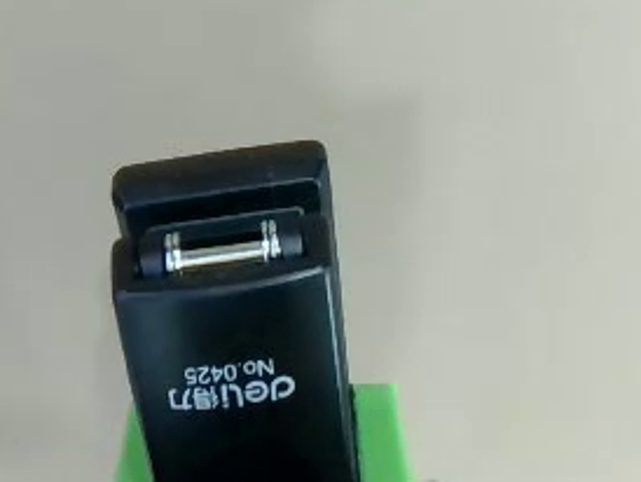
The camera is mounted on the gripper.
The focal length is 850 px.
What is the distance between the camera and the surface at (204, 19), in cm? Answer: Close to 17.7 cm.
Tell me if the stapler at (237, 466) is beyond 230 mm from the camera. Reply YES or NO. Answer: NO
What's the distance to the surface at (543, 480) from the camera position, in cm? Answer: Somewhere near 27.8 cm.
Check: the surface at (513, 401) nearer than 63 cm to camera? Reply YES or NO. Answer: YES
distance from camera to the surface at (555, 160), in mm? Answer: I'd estimate 213 mm.
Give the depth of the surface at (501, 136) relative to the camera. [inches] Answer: Its depth is about 8.1 in.
